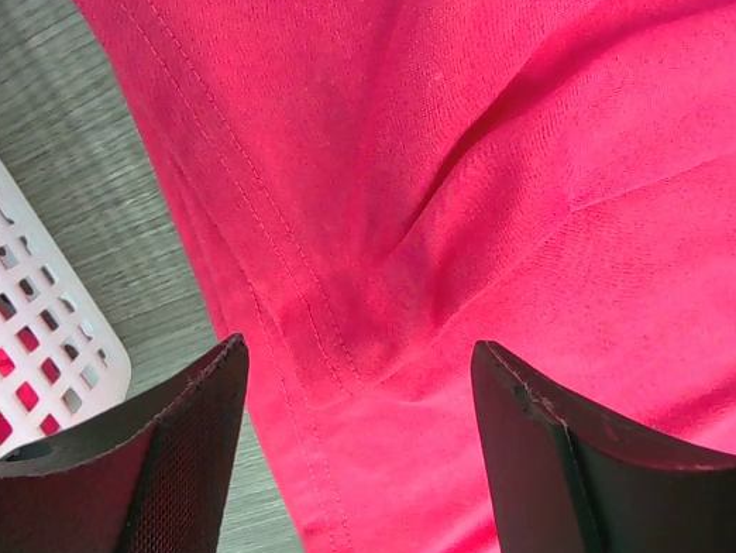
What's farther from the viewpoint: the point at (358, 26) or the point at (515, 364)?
point at (358, 26)
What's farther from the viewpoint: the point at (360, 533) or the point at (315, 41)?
point at (360, 533)
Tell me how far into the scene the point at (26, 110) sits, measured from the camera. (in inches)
6.9
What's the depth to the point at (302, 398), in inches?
8.0
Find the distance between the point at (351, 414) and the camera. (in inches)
8.0
